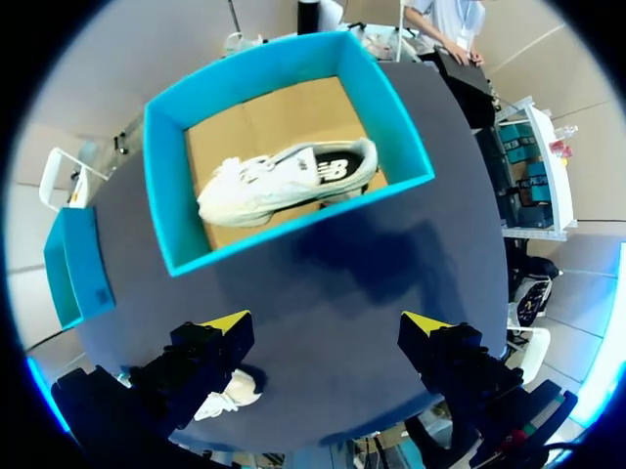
<question>camera to point 271,278 distance pls</question>
<answer>Maybe 36.1 cm.</answer>
<question>Which is at less depth: point 485,154 or point 267,338?</question>
<answer>Should be point 267,338.</answer>
<question>In this photo, does point 467,141 lie less than 70 cm from the point the shot was taken from?</question>
<answer>Yep</answer>
<question>Could you estimate how far point 338,145 is from the camera?</question>
<answer>The camera is 27.4 cm from point 338,145.</answer>
<question>How far from point 485,154 is point 232,223?</question>
<answer>153.9 cm or so.</answer>
<question>distance point 467,141 and point 271,278</question>
<answer>Around 56.3 cm.</answer>
